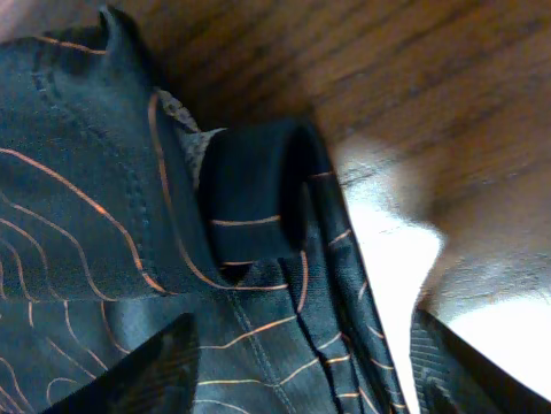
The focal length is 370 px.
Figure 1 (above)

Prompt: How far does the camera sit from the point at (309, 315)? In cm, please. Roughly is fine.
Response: I'd say 10 centimeters.

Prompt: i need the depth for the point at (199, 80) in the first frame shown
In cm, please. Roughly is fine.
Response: Approximately 8 centimeters.

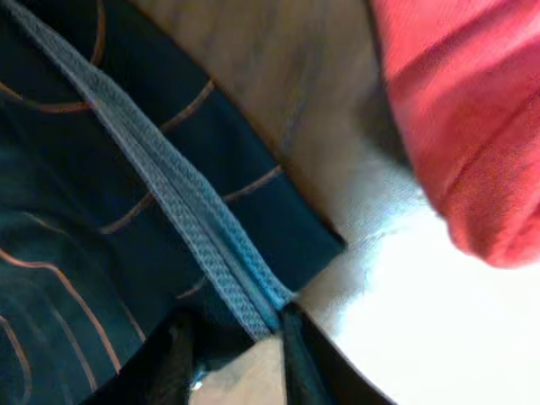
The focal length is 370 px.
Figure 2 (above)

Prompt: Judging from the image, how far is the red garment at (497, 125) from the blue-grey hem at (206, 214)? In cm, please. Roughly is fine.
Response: My estimate is 6 centimeters.

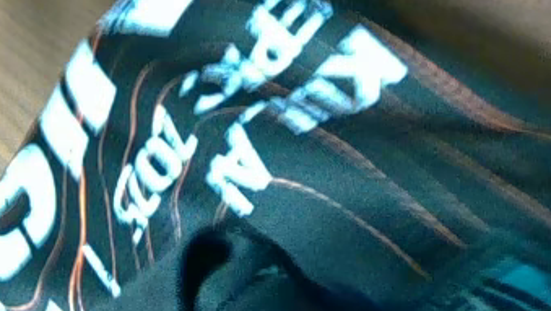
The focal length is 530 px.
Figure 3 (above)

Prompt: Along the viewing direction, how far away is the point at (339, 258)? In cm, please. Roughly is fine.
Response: Around 9 centimeters.

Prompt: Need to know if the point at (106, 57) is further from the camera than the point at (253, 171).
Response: Yes

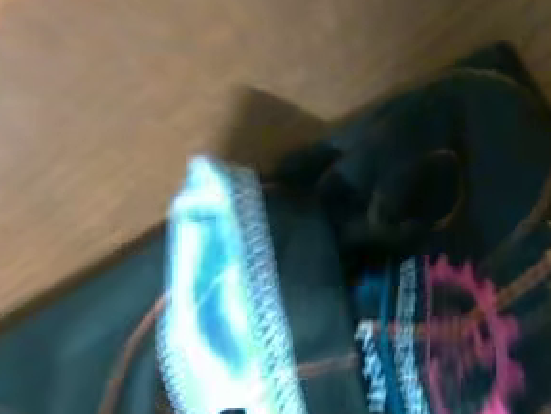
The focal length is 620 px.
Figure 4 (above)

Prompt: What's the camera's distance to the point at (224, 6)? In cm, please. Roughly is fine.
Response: Approximately 15 centimeters.

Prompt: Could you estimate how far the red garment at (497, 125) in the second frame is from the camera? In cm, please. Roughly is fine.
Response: Looks like 6 centimeters.

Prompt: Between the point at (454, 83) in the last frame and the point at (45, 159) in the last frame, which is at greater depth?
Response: The point at (45, 159) in the last frame is farther.

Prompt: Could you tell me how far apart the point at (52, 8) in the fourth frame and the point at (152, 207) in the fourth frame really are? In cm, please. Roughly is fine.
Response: The distance is about 6 centimeters.

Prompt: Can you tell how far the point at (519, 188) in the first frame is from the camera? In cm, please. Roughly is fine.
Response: The camera is 7 centimeters from the point at (519, 188) in the first frame.

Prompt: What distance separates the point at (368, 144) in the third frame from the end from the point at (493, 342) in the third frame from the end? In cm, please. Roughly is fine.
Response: I'd say 6 centimeters.

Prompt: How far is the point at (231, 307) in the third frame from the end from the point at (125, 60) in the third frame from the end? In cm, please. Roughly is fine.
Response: Somewhere around 6 centimeters.

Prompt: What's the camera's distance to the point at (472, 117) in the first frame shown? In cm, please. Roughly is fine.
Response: Somewhere near 6 centimeters.

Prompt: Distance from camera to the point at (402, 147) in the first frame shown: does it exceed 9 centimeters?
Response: No

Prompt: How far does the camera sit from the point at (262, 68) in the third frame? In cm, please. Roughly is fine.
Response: Approximately 11 centimeters.

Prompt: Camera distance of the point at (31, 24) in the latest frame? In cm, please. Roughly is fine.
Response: Close to 18 centimeters.

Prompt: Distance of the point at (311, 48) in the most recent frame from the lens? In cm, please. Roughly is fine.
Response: It's 15 centimeters away.

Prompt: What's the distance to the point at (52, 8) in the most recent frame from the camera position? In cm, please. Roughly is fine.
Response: It's about 18 centimeters away.

